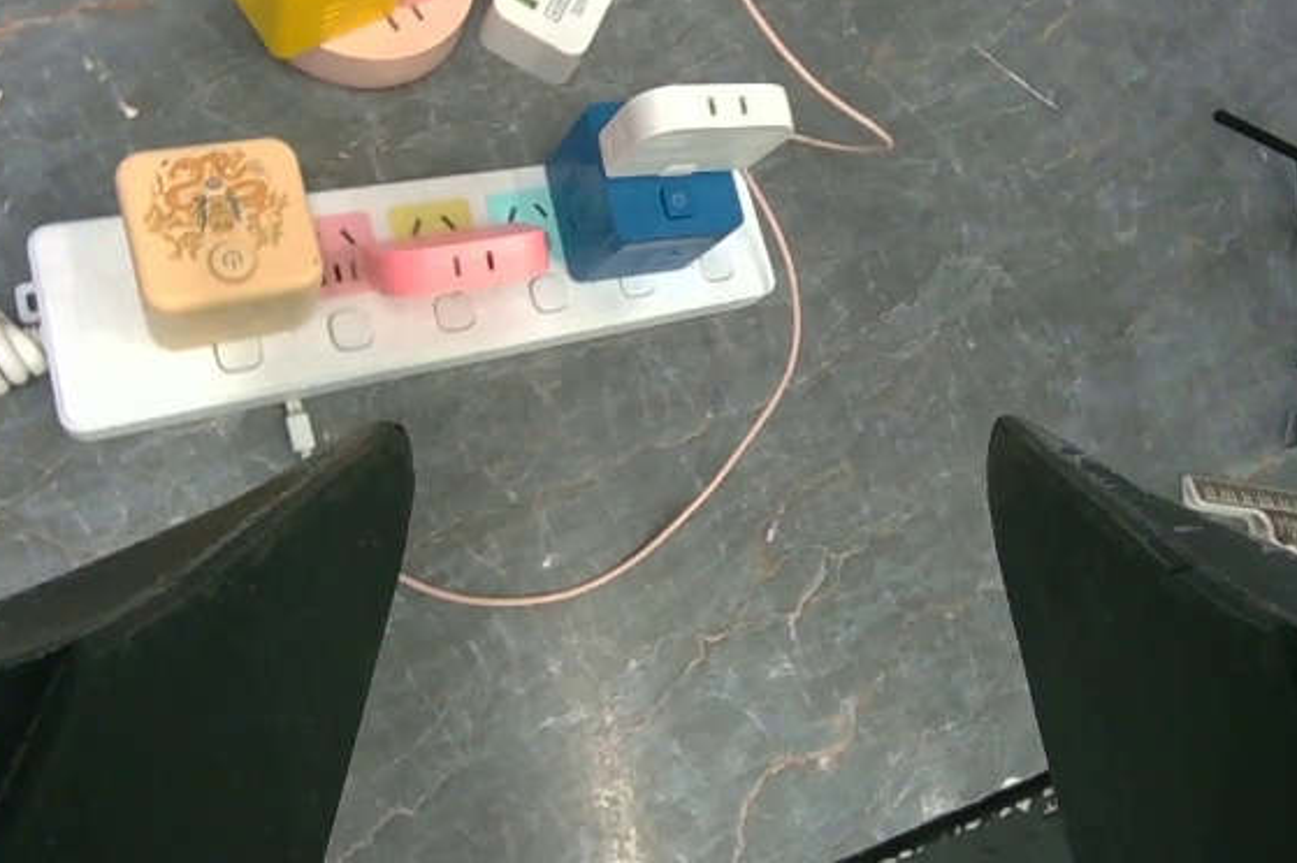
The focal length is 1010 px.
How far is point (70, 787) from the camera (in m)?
0.07
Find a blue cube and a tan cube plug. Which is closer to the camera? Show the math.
Blue cube: pixel (639, 223), depth ≈ 39.6 cm
Tan cube plug: pixel (209, 196), depth ≈ 33.0 cm
Depths: 33.0 < 39.6
Closer to the camera: tan cube plug
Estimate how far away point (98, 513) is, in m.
0.37
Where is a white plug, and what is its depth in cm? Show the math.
Location: (680, 131)
Edge pixels: (603, 134), (793, 124)
Size in pixels = sqrt((793 - 603)^2 + (134 - 124)^2) = 190 px
Real size ≈ 7.0 cm
Depth = focal length * real size / size in pixels = 1010 * 7.0 / 190 = 37.2 cm
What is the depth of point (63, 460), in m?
0.37
